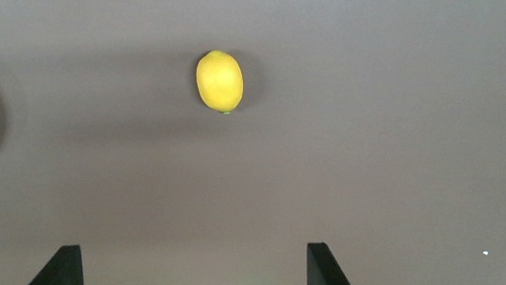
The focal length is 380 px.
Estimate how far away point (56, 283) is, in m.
0.12
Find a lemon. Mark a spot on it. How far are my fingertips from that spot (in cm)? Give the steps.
Where the fingertips would meet: pixel (195, 248), depth ≈ 16.4 cm
Lemon: pixel (219, 75), depth ≈ 50.8 cm
Ahead = object depth - fingertip depth = 50.8 - 16.4 = 34.4 cm
Right of the fingertips ≈ 1.0 cm
Down from the fingertips ≈ -10.4 cm
Total distance = √(ahead² + right² + down²) = √(34.4² + 1.0² + (-10.4)²) = 36.0 cm
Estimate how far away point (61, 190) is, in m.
0.63
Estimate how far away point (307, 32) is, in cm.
53.9
